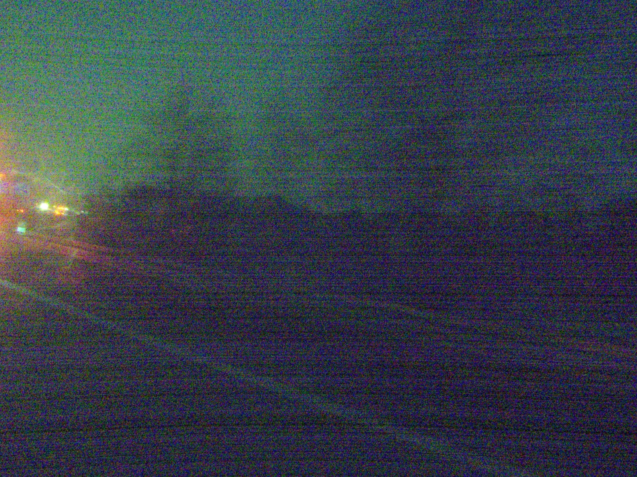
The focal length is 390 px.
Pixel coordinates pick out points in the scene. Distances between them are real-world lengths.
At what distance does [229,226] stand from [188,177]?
2463mm

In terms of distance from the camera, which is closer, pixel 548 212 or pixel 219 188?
pixel 548 212

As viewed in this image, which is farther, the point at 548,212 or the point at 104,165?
the point at 104,165

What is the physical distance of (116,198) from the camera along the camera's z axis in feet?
75.6

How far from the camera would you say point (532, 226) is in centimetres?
1179

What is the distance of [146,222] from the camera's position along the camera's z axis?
1585cm

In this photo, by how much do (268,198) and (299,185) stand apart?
1.36 metres

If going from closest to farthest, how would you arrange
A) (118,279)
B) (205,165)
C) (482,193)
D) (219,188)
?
1. (118,279)
2. (482,193)
3. (219,188)
4. (205,165)

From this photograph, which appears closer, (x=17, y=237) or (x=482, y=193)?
(x=482, y=193)

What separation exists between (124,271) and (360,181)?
293 inches

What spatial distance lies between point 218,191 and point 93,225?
1171cm

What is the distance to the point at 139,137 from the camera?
1648 cm

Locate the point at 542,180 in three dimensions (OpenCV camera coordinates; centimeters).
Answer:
(566, -140, 1026)

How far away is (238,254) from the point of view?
59.0 feet

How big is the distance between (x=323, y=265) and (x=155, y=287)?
5.06 m

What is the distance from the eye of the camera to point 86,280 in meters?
11.2

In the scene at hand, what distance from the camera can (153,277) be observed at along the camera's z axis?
10.5 meters

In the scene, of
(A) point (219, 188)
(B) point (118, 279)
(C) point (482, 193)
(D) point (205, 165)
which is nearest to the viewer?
(B) point (118, 279)

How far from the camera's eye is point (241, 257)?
15318 mm

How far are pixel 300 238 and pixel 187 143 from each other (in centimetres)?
575

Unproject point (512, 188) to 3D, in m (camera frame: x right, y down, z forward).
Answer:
(6.13, -1.52, 12.82)

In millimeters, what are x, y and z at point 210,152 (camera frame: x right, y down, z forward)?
(-4560, -3497, 16406)

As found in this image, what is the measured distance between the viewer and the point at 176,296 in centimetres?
971
